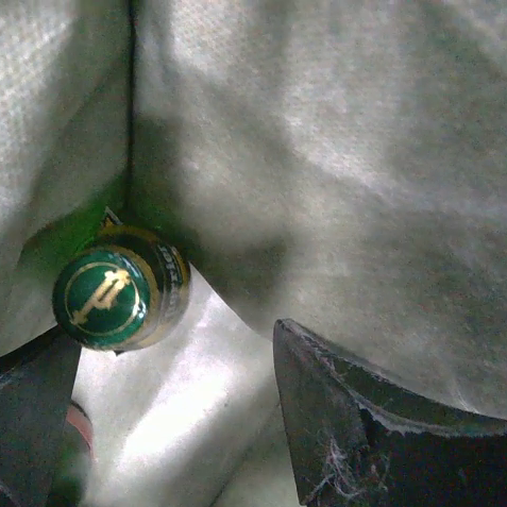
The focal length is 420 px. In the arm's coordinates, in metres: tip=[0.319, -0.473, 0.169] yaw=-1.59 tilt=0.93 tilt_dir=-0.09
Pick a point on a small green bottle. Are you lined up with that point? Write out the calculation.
Small green bottle: pixel (122, 294)
Spot straight below the gripper: (173, 323)
Error right in the picture: about -0.016 m
Error up in the picture: about 0.012 m
Picture right, in the arm's axes = (cos(yaw), sin(yaw)) = (cos(-1.59), sin(-1.59)) = (-0.019, -1.000)
Picture up, in the arm's axes = (-sin(yaw), cos(yaw)) = (1.000, -0.019)
Move = error right * picture right + error up * picture up = -0.016 * (-0.019, -1.000) + 0.012 * (1.000, -0.019) = (0.012, 0.016) m
Goal = tip + move = (0.319, -0.473) + (0.012, 0.016) = (0.331, -0.457) m
Length of the move = sqrt(0.012^2 + 0.016^2) = 0.02000 m
Lined up (within 0.02 m)? 0.02000 >= 0.02, so no
